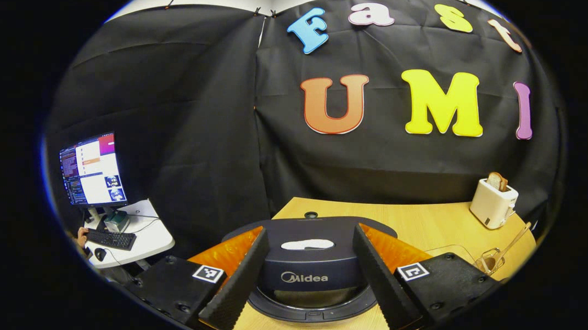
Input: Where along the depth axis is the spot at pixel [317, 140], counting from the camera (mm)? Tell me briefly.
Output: 730mm from the camera.
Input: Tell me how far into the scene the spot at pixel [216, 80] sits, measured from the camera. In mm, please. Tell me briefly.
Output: Roughly 698mm from the viewpoint.
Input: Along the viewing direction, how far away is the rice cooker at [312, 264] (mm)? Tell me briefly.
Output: 112mm.
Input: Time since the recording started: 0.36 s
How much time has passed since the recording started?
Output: 0.36 seconds
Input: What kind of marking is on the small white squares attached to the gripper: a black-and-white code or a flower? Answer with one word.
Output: Code
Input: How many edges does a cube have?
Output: A cube has twelve edges.
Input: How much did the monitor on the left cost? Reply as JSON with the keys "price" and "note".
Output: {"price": null, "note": "The photo can't show what the monitor cost."}
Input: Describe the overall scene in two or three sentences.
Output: A gripper with two dark jaws and orange parts is in front of a dark Midea appliance on a wooden table, with a white toaster further back on the right. Black cloth covers the wall behind, decorated with large colourful letters. On the left, a monitor and keyboard sit on a small white table.
